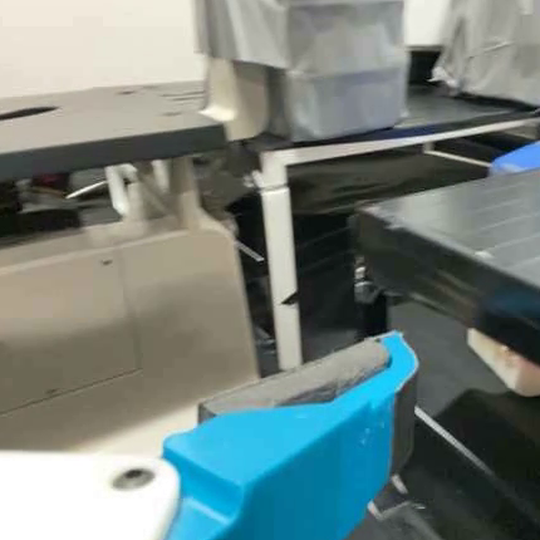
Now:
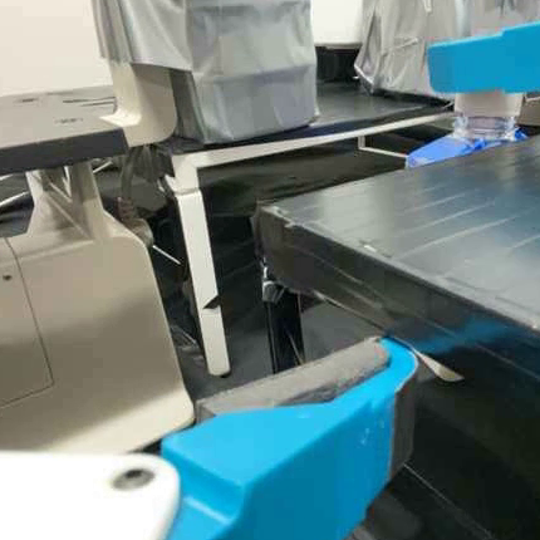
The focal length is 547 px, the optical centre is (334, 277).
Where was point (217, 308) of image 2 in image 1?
[295, 304]
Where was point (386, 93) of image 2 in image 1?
[468, 97]
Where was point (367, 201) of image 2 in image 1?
[468, 205]
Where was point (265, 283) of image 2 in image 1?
[360, 283]
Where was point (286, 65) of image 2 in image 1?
[378, 66]
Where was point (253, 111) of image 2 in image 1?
[342, 110]
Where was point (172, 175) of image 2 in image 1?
[259, 171]
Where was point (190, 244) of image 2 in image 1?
[271, 240]
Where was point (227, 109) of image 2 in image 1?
[318, 108]
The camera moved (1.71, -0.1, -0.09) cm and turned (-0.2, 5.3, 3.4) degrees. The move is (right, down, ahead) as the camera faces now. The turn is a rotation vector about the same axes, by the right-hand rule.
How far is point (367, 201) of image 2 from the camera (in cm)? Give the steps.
Same point in image 1: (468, 205)
Lens distortion: small
Corrected for the turn = (468, 205) rotated by (0.2, -5.3, -3.4) degrees = (411, 198)
Shift in x = 411 - 367 = 44 px
Pixels from centre = 411 - 334 = 77 px
Depth = (focal length · move right - pixels from centre · move ahead) / shift = (547 · 1.71 - 77 · (-0.09)) / 44 = (935.37 - (-6.93)) / 44 = 942.3 / 44 = 21.4 cm
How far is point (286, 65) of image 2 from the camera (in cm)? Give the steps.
Same point in image 1: (378, 66)
Lens distortion: small
Corrected for the turn = (378, 66) rotated by (0.2, -5.3, -3.4) degrees = (315, 64)
Shift in x = 315 - 286 = 29 px
Pixels from centre = 315 - 334 = -19 px
Depth = (focal length · move right - pixels from centre · move ahead) / shift = (547 · 1.71 - (-19) · (-0.09)) / 29 = (935.37 - 1.71) / 29 = 933.66 / 29 = 32.2 cm
